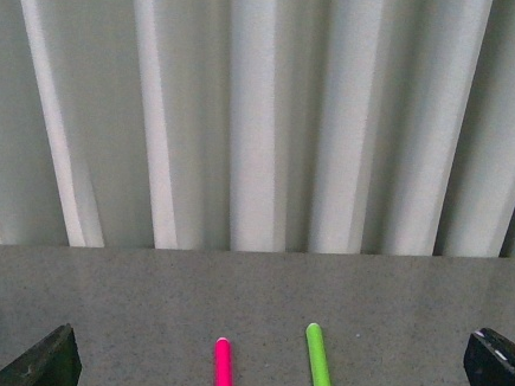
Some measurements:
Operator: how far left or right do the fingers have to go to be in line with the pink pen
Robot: Maybe 11 millimetres left.
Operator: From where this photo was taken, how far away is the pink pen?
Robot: Depth: 438 millimetres.
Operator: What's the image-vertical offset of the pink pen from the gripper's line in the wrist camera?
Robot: It's 260 millimetres down.
